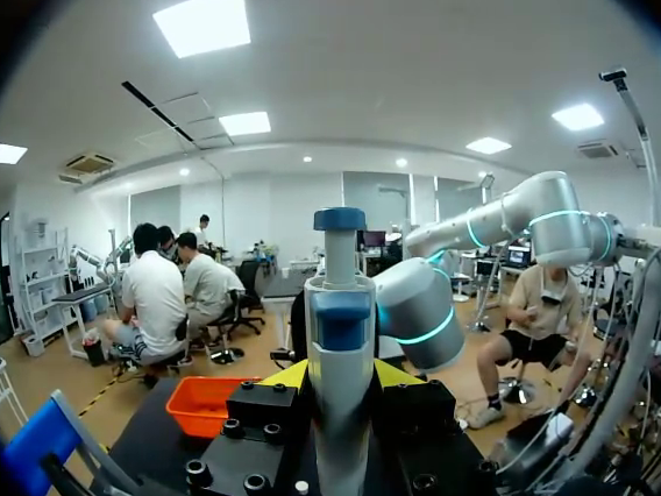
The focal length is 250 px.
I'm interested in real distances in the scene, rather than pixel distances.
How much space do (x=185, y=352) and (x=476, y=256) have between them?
441.4cm

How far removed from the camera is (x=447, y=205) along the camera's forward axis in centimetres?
586.4

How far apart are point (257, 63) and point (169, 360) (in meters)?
2.306

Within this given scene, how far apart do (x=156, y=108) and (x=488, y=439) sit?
3886 mm

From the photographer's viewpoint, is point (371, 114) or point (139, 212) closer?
point (371, 114)

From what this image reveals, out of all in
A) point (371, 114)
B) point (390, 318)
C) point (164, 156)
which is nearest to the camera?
point (390, 318)

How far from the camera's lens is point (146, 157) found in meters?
3.004

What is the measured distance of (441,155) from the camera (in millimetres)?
3915

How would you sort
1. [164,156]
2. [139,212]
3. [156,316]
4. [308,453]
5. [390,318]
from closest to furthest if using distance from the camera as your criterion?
[390,318] < [308,453] < [156,316] < [164,156] < [139,212]

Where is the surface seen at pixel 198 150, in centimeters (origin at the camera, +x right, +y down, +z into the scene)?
(-209.3, -158.2, 331.6)

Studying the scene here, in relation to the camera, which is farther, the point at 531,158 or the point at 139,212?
the point at 139,212

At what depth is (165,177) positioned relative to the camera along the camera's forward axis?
401.2 cm

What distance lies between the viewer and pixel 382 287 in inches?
13.13

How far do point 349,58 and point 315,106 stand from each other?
37.94 inches

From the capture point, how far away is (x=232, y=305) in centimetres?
235.6

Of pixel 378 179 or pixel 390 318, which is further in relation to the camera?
pixel 378 179

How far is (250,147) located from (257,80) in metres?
1.712

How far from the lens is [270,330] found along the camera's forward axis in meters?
2.948

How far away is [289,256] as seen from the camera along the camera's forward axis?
5.261 m

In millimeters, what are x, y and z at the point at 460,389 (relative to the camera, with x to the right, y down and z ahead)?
(1007, 1080, 1492)

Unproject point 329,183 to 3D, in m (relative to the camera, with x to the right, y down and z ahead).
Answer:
(-0.017, -1.432, 5.351)

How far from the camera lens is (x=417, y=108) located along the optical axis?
8.158ft

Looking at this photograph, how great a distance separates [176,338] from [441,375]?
6.677ft
